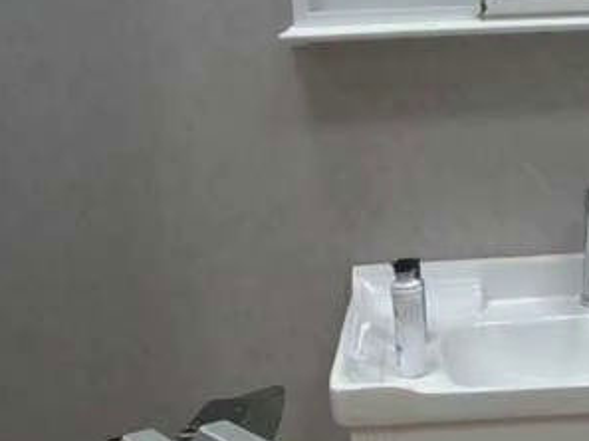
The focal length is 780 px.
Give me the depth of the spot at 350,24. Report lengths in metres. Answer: 1.14
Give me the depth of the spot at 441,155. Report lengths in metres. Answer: 1.26
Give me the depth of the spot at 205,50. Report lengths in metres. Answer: 1.29
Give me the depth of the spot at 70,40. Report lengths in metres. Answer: 1.32
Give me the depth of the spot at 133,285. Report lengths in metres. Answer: 1.38
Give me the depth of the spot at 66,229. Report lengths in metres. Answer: 1.38
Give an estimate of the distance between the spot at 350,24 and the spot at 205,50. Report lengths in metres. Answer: 0.27
